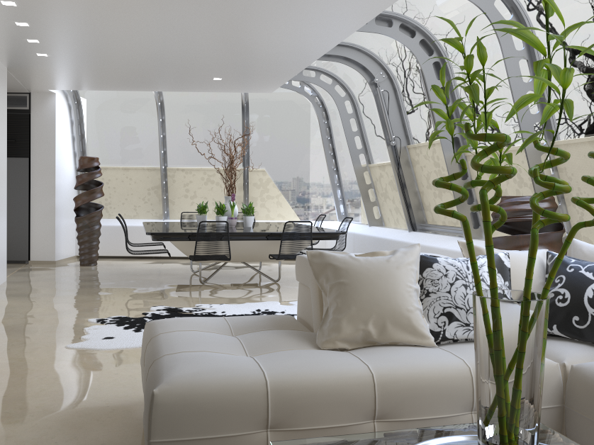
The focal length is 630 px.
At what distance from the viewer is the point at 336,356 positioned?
2835 mm

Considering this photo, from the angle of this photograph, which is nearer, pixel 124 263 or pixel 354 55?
pixel 354 55

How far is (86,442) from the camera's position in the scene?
3072 millimetres

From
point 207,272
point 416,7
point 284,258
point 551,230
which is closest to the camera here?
point 551,230

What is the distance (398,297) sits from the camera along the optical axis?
3.06m

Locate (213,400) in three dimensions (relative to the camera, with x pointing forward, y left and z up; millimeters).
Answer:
(2470, 325, -692)

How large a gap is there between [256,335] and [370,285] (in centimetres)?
65

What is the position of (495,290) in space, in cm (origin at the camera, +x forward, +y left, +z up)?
(166, -52, -18)

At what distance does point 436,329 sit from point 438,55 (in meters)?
4.77

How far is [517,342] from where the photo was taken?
163cm

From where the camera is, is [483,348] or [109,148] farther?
[109,148]

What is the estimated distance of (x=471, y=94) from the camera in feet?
5.07

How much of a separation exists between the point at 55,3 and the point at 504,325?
17.4 ft

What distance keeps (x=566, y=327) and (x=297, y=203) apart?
918 cm

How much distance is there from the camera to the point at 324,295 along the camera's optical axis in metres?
3.24

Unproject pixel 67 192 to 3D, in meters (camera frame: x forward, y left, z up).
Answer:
(11.27, 4.10, 0.54)

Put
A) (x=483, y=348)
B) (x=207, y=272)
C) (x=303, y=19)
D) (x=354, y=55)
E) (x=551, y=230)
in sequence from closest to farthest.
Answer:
(x=483, y=348), (x=551, y=230), (x=303, y=19), (x=354, y=55), (x=207, y=272)

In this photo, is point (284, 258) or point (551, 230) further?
point (284, 258)

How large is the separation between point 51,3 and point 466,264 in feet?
14.5

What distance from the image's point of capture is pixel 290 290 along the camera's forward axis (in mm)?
8078

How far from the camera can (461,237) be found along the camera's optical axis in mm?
7511

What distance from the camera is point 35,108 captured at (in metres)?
10.6

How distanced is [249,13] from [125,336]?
311 cm
